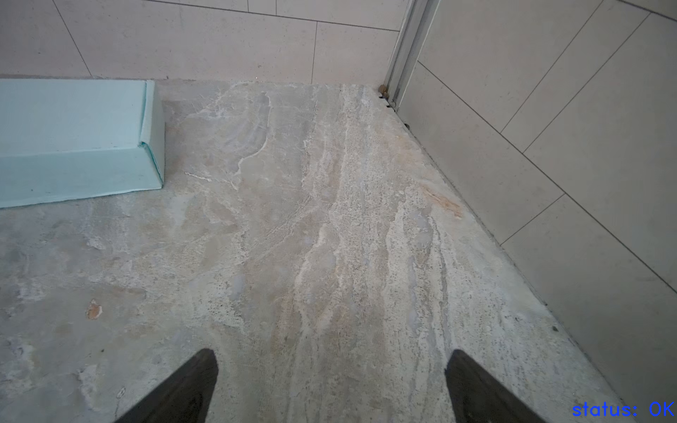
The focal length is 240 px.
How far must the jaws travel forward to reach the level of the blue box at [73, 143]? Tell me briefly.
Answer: 131 mm or so.
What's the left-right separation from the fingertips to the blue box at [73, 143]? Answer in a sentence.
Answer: My estimate is 192 mm to the left.
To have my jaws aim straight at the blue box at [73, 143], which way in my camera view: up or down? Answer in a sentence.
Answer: Move up in the image.
